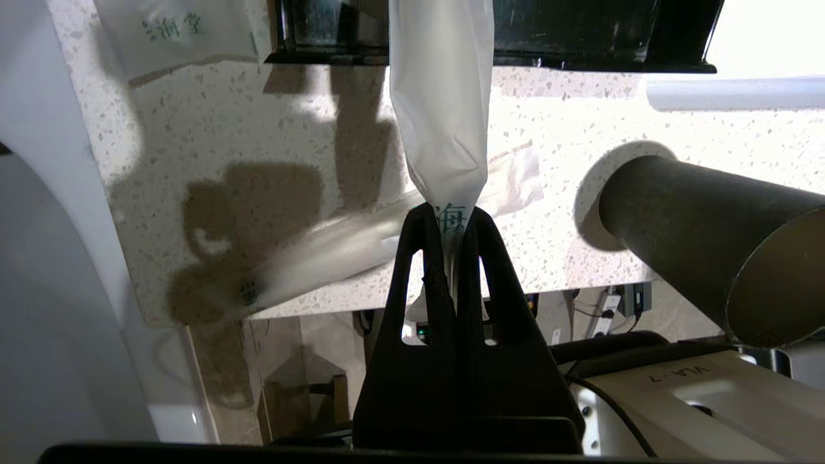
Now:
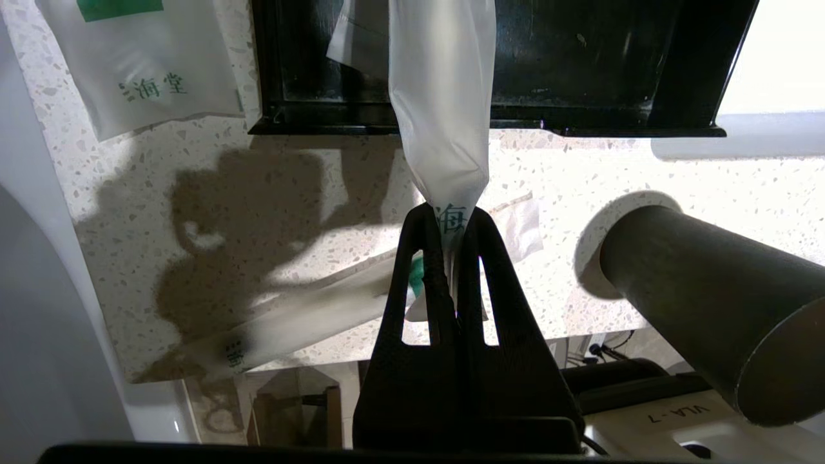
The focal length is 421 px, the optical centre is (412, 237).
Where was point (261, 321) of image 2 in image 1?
[273, 264]
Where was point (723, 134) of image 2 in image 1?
[714, 70]
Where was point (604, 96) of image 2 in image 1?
[600, 42]
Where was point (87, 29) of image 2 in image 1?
out of view
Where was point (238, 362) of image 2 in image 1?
[252, 301]
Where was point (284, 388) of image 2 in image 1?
[292, 377]
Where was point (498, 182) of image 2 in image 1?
[499, 130]
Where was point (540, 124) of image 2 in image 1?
[538, 61]
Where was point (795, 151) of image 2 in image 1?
[789, 102]
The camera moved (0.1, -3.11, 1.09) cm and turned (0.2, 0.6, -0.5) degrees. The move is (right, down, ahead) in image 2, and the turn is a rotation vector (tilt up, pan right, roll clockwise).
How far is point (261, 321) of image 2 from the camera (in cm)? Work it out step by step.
In image 1: (273, 264)
Lens distortion: small
Without the rotation = (273, 264) rotated by (-0.2, -0.6, 0.5) degrees = (268, 264)
Disparity in y = 264 − 321 = -57 px
Pixels from centre = 264 − 237 = 27 px
Depth = (focal length × move down − pixels from centre × move ahead) ÷ disparity = (421 × (-3.11) − 27 × 1.09) ÷ (-57) = (-1309.31 − 29.43) ÷ (-57) = -1338.74 ÷ (-57) = 23.5 cm
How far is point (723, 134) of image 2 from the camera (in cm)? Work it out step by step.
In image 1: (714, 70)
Lens distortion: small
Without the rotation = (714, 70) rotated by (-0.2, -0.6, 0.5) degrees = (708, 76)
Disparity in y = 76 − 134 = -58 px
Pixels from centre = 76 − 237 = -161 px
Depth = (focal length × move down − pixels from centre × move ahead) ÷ disparity = (421 × (-3.11) − (-161) × 1.09) ÷ (-58) = (-1309.31 − (-175.49)) ÷ (-58) = -1133.82 ÷ (-58) = 19.5 cm
